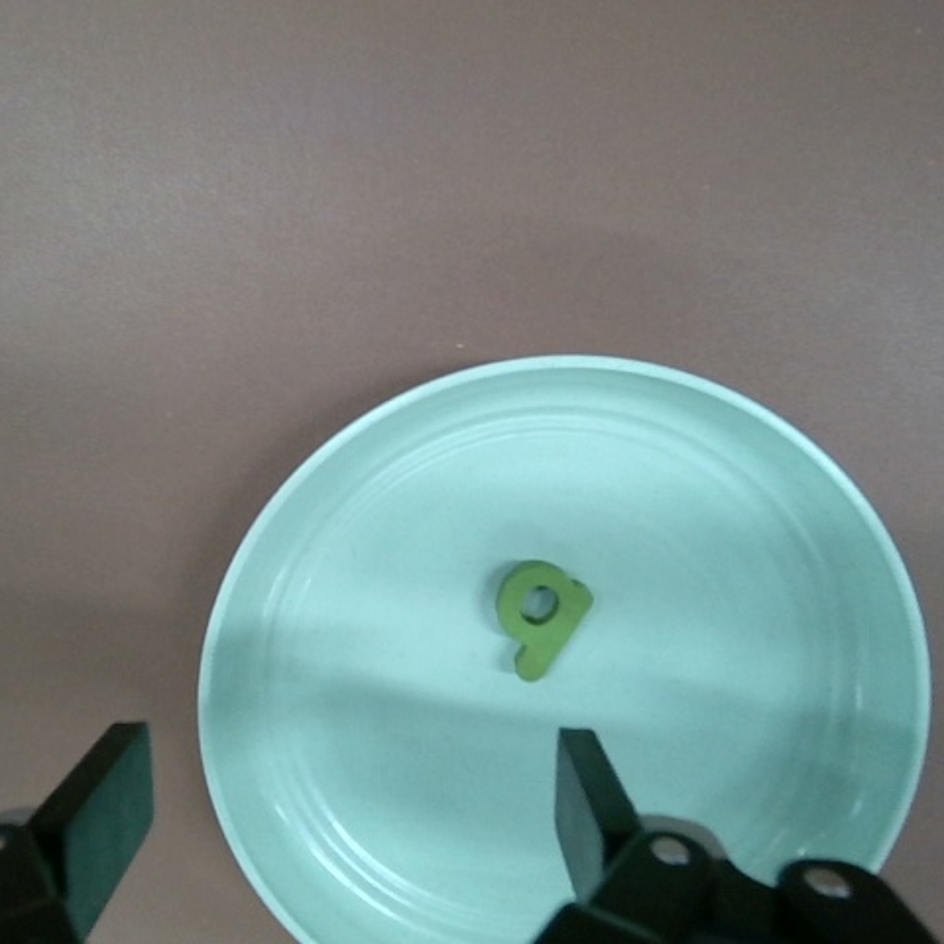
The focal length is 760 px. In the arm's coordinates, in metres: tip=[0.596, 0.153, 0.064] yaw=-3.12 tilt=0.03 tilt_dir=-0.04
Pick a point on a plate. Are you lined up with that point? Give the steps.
Plate: at (744, 667)
Spot straight below the gripper: (378, 651)
Error right in the picture ≈ 0.108 m
Error up in the picture ≈ -0.004 m
Picture right, in the arm's axes = (cos(yaw), sin(yaw)) = (cos(-3.12), sin(-3.12)) = (-1.000, -0.022)
Picture up, in the arm's axes = (-sin(yaw), cos(yaw)) = (0.022, -1.000)
Move = error right × picture right + error up × picture up = 0.108 × (-1.000, -0.022) + (-0.004) × (0.022, -1.000) = (-0.108, 0.002) m
Target = tip + move = (0.596, 0.153) + (-0.108, 0.002) = (0.488, 0.155) m
Length of the move = √((-0.108)² + 0.002²) = 0.108 m
Lined up (within 0.02 m)? 0.108 ≥ 0.02, so no
